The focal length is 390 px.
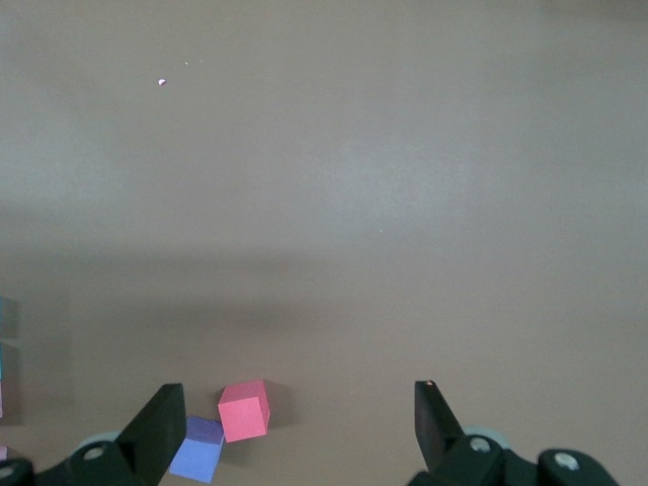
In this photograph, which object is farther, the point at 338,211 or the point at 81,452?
the point at 338,211

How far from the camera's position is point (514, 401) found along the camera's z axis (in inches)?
24.36

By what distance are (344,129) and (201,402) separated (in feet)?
1.57

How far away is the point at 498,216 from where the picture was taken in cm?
59.5

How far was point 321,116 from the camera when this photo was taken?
581mm

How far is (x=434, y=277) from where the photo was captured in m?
0.60

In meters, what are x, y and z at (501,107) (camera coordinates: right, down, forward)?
(0.262, -0.204, 0.581)

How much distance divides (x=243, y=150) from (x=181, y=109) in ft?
0.36

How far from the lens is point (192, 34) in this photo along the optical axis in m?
0.57

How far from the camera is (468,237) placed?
23.50 inches

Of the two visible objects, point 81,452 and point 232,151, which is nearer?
point 81,452

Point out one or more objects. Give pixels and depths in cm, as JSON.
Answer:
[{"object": "loose red cube", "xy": [245, 411], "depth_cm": 55.5}, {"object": "loose purple cube", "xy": [198, 448], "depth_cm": 56.1}]

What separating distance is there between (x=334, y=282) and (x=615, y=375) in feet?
1.54

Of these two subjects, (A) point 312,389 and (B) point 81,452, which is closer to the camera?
(B) point 81,452

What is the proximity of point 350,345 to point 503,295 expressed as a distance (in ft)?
0.82

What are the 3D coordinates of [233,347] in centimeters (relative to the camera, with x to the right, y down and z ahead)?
(-14.5, 16.1, 60.9)

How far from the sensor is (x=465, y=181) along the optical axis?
1.936ft

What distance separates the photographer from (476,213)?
1.949ft
